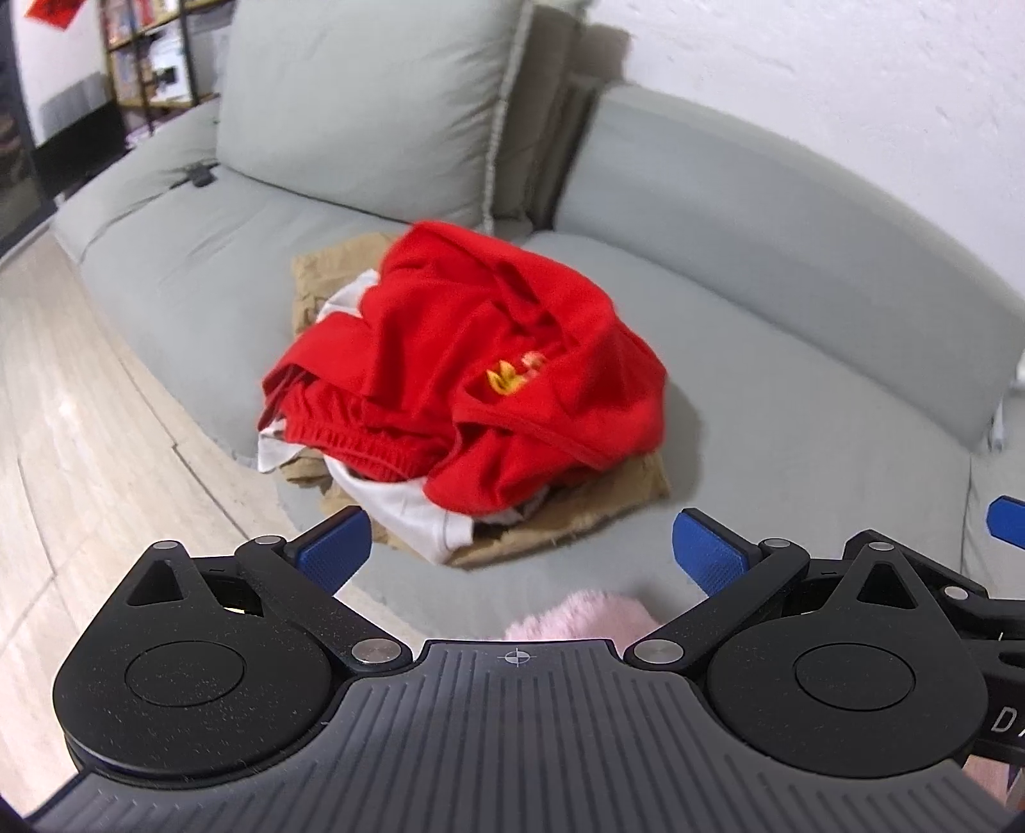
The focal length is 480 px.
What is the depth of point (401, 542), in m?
0.37
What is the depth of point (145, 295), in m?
0.65
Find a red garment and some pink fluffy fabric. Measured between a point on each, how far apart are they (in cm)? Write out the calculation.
Red garment: at (393, 391), depth ≈ 35.1 cm
Pink fluffy fabric: at (592, 614), depth ≈ 33.0 cm
Offset in the image plane ≈ 22.5 cm
Depth offset = 35.1 - 33.0 = 2.1 cm
Total distance = sqrt(offset in the image plane^2 + depth offset^2) = sqrt(22.5^2 + 2.1^2) = 22.6 cm
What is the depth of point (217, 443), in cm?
54.2
